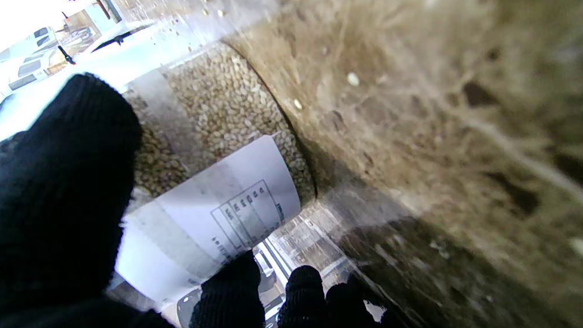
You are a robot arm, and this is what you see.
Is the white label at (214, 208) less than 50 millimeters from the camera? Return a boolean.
false
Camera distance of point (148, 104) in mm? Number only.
93
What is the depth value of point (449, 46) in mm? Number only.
42
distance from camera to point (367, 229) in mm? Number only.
100
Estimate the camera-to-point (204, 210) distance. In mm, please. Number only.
93
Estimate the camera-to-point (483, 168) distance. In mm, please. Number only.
47
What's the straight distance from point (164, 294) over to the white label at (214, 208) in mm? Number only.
35
